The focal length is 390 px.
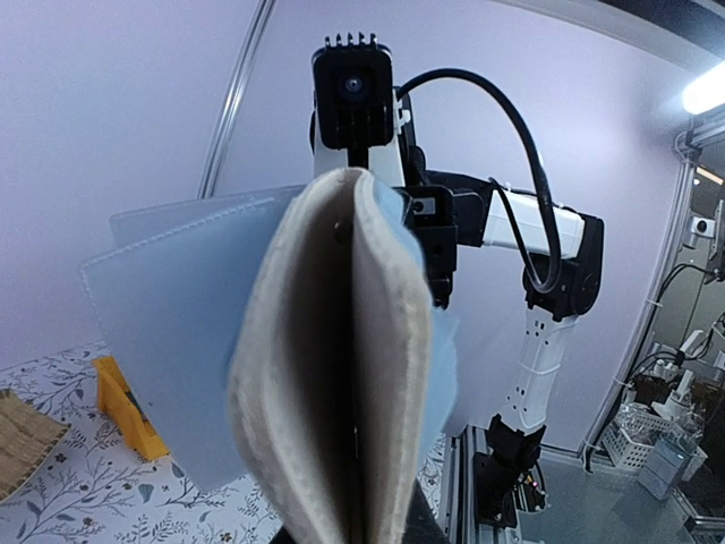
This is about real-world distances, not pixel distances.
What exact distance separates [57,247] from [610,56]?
1.138 metres

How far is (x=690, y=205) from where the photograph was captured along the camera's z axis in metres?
0.599

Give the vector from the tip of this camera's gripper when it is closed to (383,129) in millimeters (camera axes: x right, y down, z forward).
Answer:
(11, -116, 79)

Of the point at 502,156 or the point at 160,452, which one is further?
the point at 502,156

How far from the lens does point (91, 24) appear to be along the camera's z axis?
16.64 inches

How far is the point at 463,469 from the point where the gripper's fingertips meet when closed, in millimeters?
644

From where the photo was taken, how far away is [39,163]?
17.11 inches

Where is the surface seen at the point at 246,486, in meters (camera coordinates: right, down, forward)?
(-0.150, 0.293, 0.442)

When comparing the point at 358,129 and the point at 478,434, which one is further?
the point at 478,434

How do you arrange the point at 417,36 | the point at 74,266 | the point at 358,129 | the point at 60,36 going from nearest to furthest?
the point at 358,129
the point at 60,36
the point at 74,266
the point at 417,36

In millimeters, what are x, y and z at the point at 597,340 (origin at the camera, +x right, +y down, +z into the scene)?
(499, 155, 695)

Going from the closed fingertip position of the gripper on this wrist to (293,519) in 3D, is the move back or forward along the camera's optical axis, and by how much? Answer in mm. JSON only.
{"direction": "back", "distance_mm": 41}

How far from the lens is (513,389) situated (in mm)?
514

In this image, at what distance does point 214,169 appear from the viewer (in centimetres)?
85.7

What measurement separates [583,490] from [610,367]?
0.265 m

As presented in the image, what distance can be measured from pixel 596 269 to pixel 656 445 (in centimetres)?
57.4

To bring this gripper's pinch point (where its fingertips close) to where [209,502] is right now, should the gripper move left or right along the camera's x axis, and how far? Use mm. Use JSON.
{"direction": "left", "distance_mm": 186}

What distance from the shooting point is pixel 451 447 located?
27.15 inches

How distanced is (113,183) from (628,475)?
123.8 centimetres

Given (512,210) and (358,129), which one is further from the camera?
(512,210)

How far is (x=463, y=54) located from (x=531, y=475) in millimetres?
842

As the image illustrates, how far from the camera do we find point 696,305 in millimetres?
600

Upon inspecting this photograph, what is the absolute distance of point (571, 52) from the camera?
64.9cm

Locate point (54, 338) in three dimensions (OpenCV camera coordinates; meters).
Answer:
(-0.553, 0.130, 0.543)

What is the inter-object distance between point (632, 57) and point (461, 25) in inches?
15.47

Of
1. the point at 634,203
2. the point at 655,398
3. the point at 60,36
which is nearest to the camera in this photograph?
the point at 60,36

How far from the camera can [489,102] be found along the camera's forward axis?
0.708m
